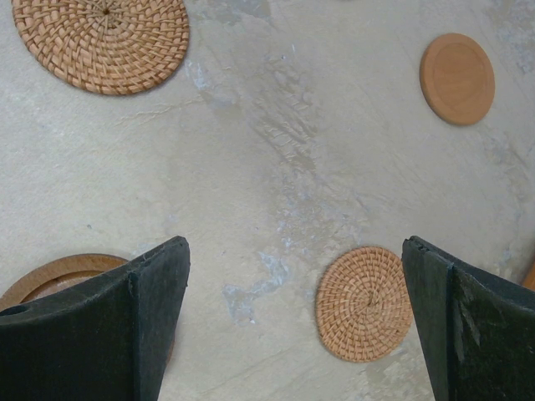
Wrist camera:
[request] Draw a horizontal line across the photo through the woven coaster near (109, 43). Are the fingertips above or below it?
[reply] The fingertips appear below the woven coaster near (109, 43) in the photo.
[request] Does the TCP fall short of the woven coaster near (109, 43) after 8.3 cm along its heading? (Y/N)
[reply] Y
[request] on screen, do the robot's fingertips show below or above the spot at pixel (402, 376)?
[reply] The robot's fingertips appear above the spot at pixel (402, 376) in the shot.
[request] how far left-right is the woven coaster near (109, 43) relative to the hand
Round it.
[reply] 5 in left, more or less.
